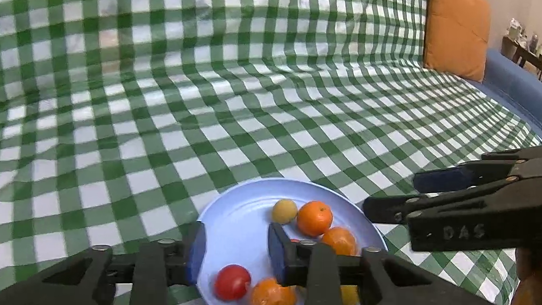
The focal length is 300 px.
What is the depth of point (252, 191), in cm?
33.0
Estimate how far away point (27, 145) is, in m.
0.35
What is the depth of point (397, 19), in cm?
78.1
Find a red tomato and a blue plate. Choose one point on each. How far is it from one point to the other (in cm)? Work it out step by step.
Red tomato: pixel (232, 282), depth ≈ 23.5 cm
Blue plate: pixel (234, 210), depth ≈ 31.6 cm
Difference across the image ≈ 4.8 cm
Depth difference = 31.6 − 23.5 = 8.1 cm
Total distance = √(difference across the image² + depth difference²) = √(4.8² + 8.1²) = 9.4 cm
